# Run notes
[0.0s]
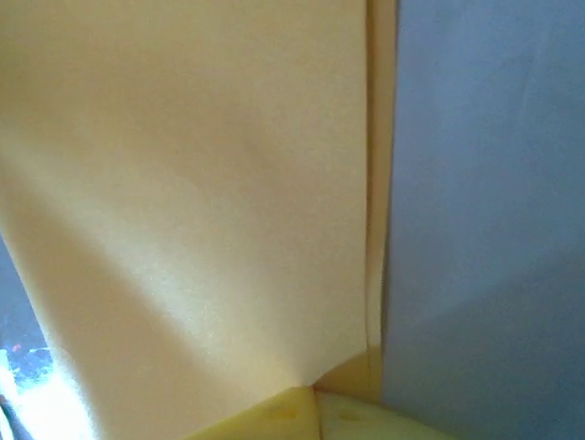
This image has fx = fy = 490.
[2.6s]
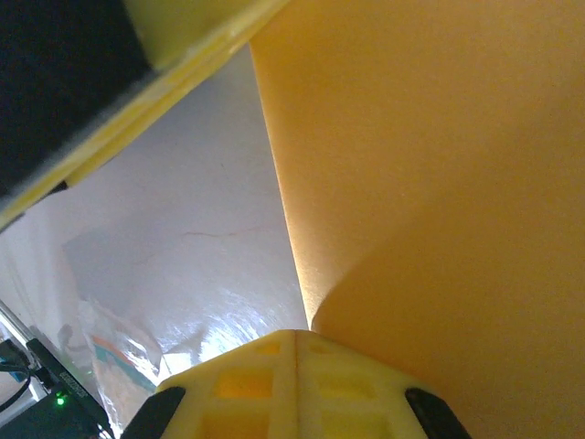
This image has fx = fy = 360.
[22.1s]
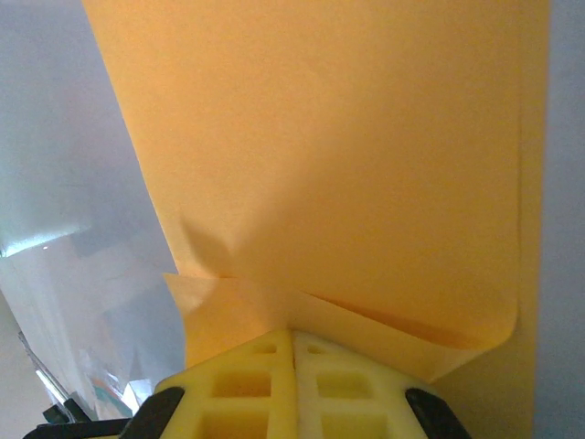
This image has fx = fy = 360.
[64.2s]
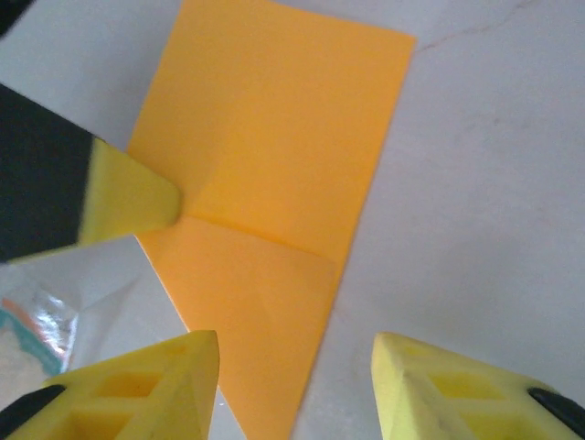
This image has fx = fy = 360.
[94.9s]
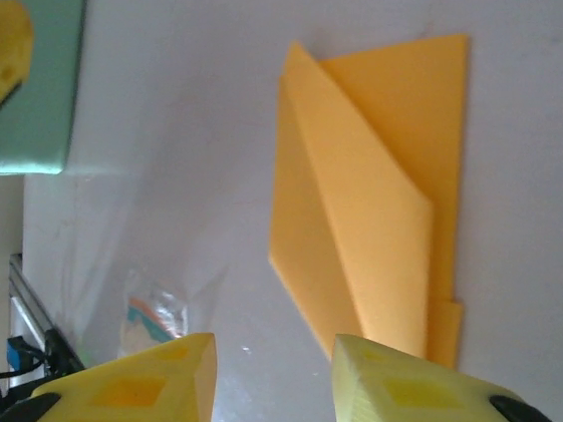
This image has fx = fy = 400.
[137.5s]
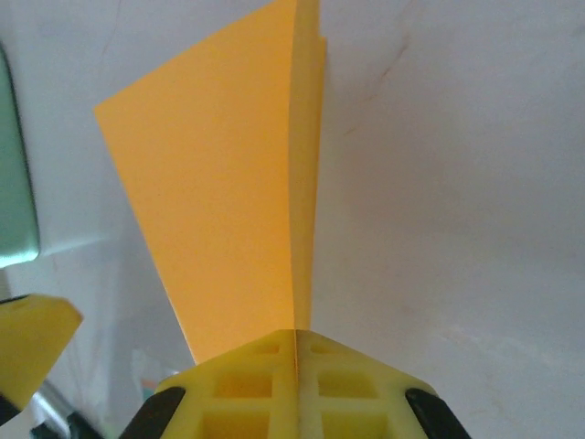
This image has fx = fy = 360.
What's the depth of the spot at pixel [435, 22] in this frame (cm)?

10.6 cm.

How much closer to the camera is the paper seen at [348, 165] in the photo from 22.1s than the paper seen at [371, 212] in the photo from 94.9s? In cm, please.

10.6 cm.

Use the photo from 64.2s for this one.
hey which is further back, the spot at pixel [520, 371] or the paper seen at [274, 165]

The paper seen at [274, 165].

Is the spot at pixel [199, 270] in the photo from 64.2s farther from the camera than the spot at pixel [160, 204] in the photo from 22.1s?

Yes.

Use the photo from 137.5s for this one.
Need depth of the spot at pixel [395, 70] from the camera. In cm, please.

11.6 cm.

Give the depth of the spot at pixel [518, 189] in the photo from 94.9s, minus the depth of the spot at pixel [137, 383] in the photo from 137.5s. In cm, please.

-16.3 cm.

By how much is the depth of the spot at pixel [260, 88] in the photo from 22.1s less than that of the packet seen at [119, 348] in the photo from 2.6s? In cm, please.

13.9 cm.

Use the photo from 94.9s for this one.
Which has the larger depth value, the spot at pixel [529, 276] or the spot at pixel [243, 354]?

The spot at pixel [243, 354].

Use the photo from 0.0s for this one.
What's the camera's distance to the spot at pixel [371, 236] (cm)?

6.4 cm.

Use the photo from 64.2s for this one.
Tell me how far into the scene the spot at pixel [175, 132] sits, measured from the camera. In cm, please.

16.9 cm.

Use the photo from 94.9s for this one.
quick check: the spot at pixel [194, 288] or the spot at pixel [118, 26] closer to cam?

The spot at pixel [194, 288].

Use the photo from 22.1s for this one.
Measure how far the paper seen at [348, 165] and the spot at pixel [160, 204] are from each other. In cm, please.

7.1 cm.

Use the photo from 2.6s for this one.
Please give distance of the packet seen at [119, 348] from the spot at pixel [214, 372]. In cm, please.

16.8 cm.

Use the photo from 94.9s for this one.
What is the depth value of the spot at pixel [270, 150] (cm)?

21.4 cm.

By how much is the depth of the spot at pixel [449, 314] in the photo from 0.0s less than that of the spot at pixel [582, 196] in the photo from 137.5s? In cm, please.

3.0 cm.

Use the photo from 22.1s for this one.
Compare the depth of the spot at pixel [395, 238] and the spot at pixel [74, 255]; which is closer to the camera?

The spot at pixel [395, 238].

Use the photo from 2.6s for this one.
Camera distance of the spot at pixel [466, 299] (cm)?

6.8 cm.

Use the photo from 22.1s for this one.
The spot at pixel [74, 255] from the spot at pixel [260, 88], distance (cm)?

17.9 cm.

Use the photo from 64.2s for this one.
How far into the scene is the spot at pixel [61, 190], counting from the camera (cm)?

11.1 cm.

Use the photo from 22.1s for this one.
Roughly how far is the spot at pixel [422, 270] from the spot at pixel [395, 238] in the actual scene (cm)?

0.7 cm.

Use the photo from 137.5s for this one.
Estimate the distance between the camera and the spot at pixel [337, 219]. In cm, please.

14.2 cm.

